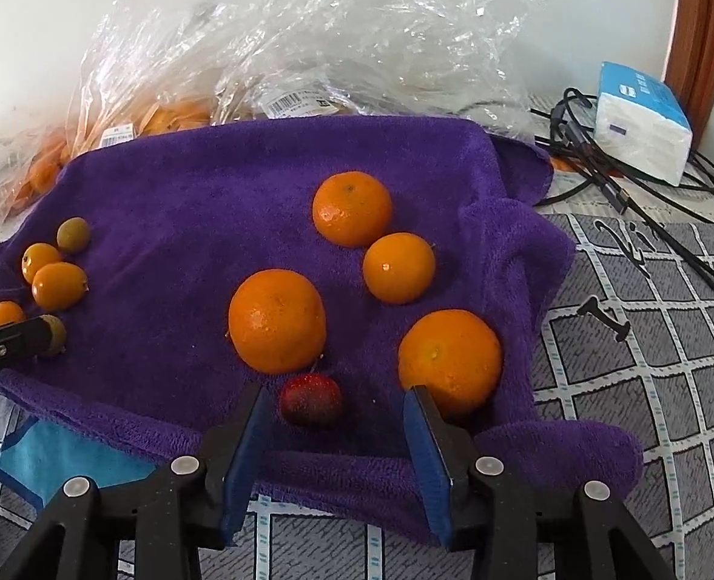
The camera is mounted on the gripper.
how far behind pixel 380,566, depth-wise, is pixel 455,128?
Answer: How much farther pixel 455,128 is than pixel 380,566 from the camera: 9.9 centimeters.
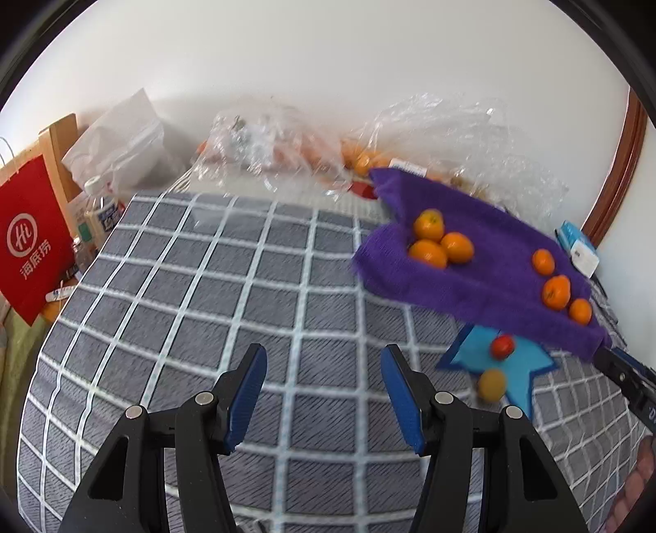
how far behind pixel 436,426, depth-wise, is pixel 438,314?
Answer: How much farther pixel 438,314 is than pixel 436,426 from the camera: 13.1 centimeters.
